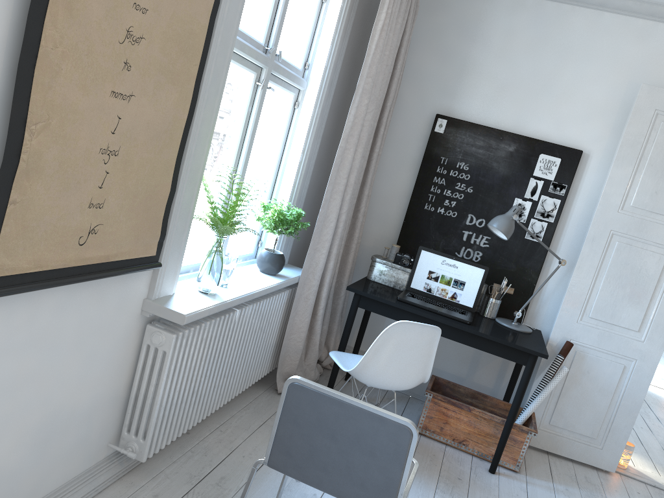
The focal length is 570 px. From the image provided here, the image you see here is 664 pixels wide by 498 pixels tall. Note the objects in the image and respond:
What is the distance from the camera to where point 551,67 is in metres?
3.64

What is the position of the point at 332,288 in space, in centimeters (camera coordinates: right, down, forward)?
(1, 18, 367)

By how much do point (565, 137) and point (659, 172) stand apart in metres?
0.58

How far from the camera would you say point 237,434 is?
113 inches

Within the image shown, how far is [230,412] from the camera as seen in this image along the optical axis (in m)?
3.08

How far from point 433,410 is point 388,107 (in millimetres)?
1895

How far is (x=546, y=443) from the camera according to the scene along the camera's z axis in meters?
3.72

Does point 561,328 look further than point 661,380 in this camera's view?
No

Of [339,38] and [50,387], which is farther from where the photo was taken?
[339,38]

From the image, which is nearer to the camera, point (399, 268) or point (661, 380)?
point (399, 268)

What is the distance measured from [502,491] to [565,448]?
2.85 ft

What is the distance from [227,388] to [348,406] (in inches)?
52.6

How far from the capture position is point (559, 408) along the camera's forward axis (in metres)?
3.67

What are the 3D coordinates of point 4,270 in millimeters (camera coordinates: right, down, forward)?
(-821, 26, 1440)

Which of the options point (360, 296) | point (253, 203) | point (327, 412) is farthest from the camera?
point (360, 296)

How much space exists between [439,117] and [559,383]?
189 centimetres

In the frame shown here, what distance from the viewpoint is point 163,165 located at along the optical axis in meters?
1.93

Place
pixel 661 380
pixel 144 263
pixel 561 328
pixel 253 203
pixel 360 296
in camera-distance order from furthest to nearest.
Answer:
1. pixel 661 380
2. pixel 561 328
3. pixel 360 296
4. pixel 253 203
5. pixel 144 263

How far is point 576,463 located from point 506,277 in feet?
4.18

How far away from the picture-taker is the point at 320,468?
178 centimetres

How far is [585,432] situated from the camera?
367cm

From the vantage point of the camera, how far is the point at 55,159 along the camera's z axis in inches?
57.8

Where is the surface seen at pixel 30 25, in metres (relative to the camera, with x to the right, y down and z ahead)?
(-0.67, -0.52, 1.28)
